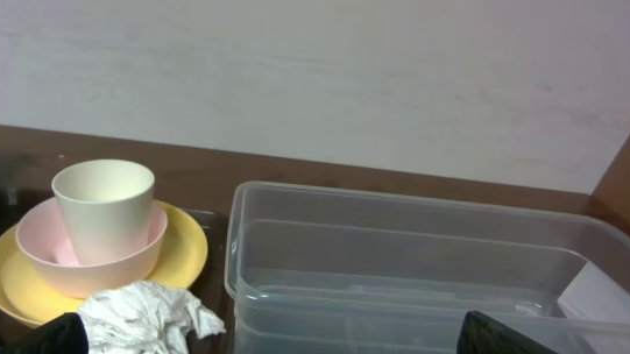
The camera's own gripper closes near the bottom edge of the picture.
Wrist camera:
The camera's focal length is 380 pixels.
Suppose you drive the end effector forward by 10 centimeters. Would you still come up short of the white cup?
yes
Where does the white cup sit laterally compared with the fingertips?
left by 14.1 centimeters
